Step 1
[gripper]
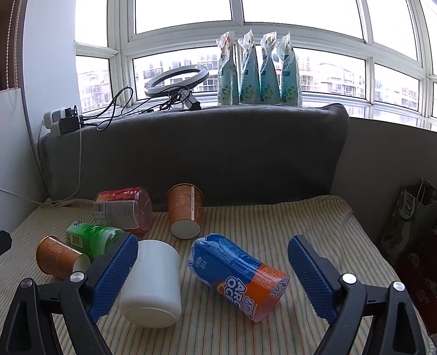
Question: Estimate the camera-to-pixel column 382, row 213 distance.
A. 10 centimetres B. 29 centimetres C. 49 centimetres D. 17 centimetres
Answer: C

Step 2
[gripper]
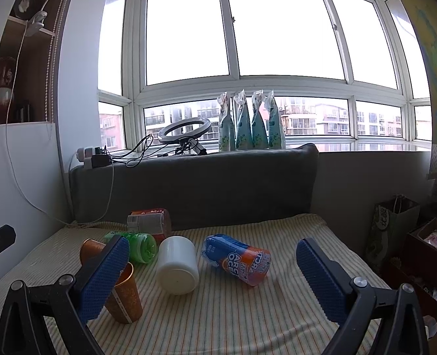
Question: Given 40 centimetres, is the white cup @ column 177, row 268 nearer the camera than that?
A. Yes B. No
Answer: A

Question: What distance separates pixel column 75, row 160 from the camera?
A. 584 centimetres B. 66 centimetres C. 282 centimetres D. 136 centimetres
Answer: B

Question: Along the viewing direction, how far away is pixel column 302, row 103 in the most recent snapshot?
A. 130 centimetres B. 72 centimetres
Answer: A

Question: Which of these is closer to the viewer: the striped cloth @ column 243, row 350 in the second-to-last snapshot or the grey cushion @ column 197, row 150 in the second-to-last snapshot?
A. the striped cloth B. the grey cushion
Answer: A

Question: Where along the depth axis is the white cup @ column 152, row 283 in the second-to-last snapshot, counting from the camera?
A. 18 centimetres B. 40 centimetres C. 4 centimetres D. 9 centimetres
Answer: A

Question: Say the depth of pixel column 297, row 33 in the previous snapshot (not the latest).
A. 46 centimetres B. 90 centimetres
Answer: B

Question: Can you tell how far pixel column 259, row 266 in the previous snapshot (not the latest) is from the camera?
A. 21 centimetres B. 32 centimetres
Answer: A

